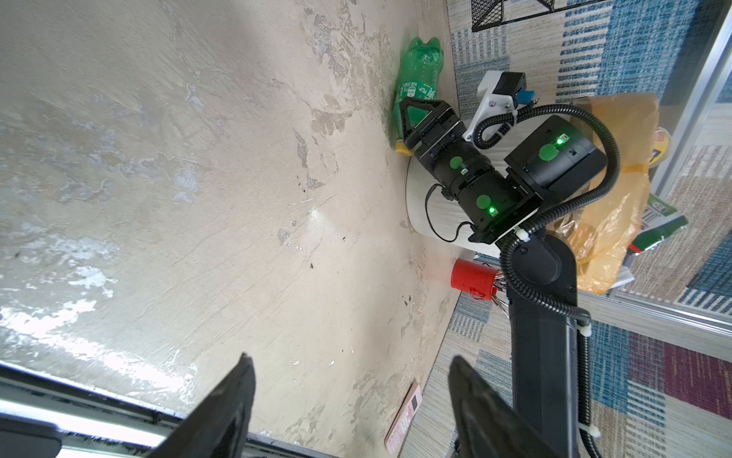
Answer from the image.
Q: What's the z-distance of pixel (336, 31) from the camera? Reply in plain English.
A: Depth: 30.4cm.
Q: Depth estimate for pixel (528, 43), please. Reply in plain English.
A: Roughly 50.0cm.
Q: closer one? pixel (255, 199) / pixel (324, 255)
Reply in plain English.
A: It's pixel (255, 199).
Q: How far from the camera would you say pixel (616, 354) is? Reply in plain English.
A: Maybe 69.6cm.
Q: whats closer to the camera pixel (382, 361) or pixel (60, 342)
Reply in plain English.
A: Pixel (60, 342) is the nearer one.
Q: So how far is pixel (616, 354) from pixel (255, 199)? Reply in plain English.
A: Roughly 99.7cm.
